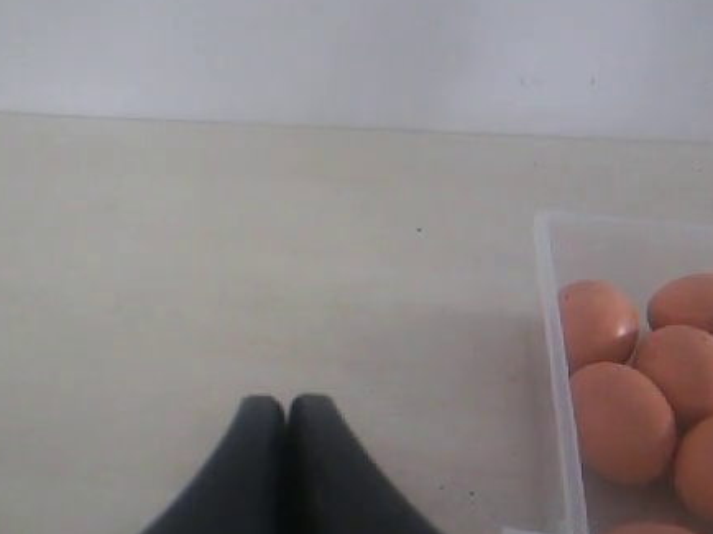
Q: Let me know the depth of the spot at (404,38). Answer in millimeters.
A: About 641 millimeters.
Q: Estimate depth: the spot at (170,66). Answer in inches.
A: I'd estimate 26.4 inches.
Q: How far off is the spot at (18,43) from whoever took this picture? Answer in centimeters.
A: Approximately 66.9 centimeters.
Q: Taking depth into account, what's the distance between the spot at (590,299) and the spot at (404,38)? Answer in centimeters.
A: 32.8 centimeters or so.
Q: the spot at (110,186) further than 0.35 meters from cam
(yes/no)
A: Yes
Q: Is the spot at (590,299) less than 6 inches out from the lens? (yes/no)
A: No
